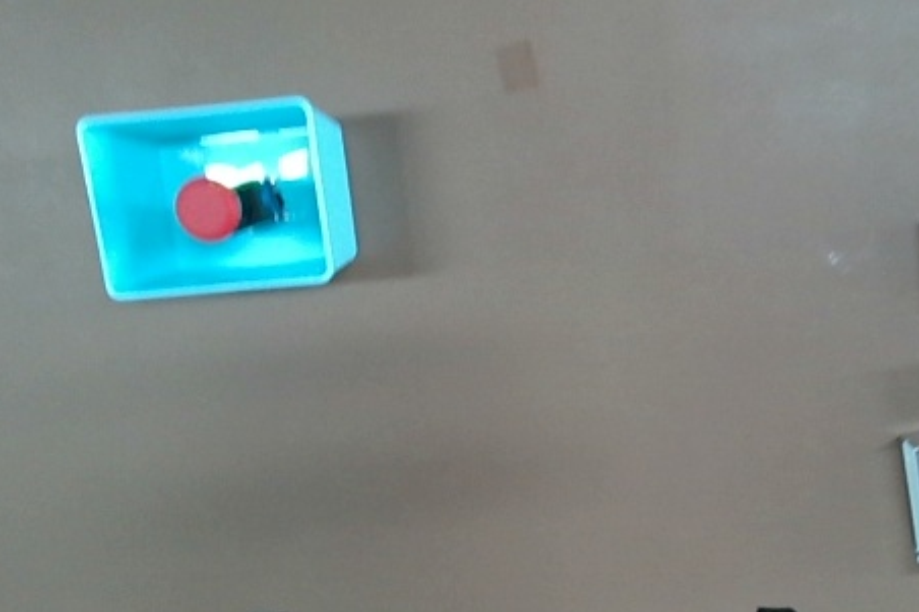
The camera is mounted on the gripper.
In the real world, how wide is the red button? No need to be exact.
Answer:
Probably around 0.04 metres.
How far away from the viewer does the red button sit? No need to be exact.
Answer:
About 0.47 metres.
